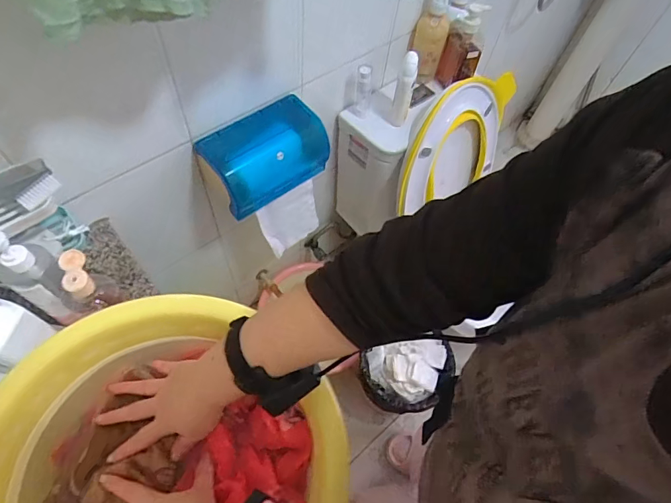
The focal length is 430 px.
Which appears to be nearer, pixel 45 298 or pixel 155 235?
pixel 45 298

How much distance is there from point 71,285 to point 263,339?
0.286m

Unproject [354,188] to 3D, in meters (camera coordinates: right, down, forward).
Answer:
(0.052, -0.175, 1.193)

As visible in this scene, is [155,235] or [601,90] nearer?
[155,235]

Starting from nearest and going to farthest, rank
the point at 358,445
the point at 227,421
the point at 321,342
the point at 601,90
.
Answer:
the point at 321,342 → the point at 227,421 → the point at 358,445 → the point at 601,90

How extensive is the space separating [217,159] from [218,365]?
1.492 ft

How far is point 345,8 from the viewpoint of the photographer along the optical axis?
90.1cm

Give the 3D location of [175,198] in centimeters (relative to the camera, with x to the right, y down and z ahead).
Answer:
(-33.1, -11.0, 89.5)

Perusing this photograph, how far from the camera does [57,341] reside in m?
0.492

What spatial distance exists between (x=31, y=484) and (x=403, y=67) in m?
0.919

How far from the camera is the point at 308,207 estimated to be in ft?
3.324

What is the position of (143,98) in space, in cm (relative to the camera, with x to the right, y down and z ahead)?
(-29.9, -23.9, 67.4)

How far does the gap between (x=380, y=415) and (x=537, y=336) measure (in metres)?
1.209

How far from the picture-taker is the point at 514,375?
0.865ft

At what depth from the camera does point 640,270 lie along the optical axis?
0.684 feet

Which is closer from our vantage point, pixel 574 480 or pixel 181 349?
pixel 574 480

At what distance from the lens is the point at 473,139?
1.082 meters

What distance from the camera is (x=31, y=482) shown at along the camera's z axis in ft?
1.905

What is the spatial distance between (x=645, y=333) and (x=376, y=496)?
1178 mm

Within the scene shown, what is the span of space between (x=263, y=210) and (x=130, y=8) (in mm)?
536

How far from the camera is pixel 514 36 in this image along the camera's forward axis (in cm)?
140.5

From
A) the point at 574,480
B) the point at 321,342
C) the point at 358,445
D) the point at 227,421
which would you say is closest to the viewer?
the point at 574,480

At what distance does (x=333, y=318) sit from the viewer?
1.193 feet
